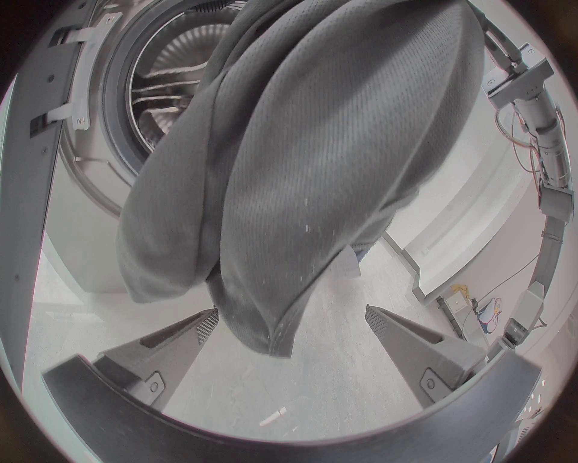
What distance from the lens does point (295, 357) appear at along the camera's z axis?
1.338ft

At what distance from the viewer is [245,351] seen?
35.4 centimetres

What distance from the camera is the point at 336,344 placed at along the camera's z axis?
507 mm

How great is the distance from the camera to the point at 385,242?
199.7 centimetres

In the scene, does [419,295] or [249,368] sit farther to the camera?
[419,295]

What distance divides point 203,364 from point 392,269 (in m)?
1.725

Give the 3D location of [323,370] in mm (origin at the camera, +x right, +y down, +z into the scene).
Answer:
(115, 464, 406)

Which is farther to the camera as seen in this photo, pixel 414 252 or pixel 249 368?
pixel 414 252

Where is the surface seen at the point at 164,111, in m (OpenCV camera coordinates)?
(-0.322, -0.309, 0.273)

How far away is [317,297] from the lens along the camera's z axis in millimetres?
644

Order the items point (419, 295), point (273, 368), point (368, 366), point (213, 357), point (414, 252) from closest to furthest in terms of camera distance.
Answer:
1. point (213, 357)
2. point (273, 368)
3. point (368, 366)
4. point (419, 295)
5. point (414, 252)

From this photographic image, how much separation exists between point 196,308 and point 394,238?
2.445 meters

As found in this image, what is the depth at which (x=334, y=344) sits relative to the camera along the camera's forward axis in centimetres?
50.3

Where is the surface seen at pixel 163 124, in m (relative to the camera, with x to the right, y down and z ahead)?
(-0.331, -0.279, 0.291)

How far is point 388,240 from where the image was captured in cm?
207.9

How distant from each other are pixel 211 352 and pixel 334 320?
1.596 feet

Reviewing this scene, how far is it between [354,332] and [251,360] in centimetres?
47.9

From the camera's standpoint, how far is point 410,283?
1.465 meters

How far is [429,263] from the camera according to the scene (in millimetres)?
1671

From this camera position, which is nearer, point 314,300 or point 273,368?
point 273,368

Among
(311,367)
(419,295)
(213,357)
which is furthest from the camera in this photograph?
(419,295)

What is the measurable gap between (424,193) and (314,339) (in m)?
2.266

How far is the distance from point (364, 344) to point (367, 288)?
1.354ft
